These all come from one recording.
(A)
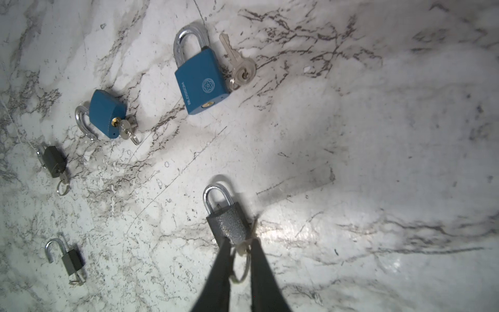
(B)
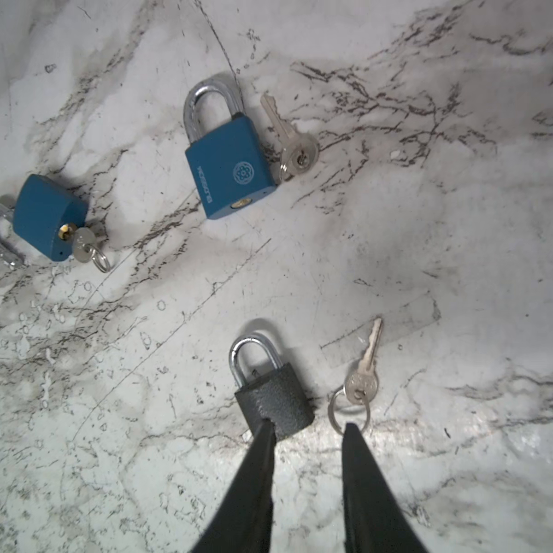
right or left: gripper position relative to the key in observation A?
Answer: Right.
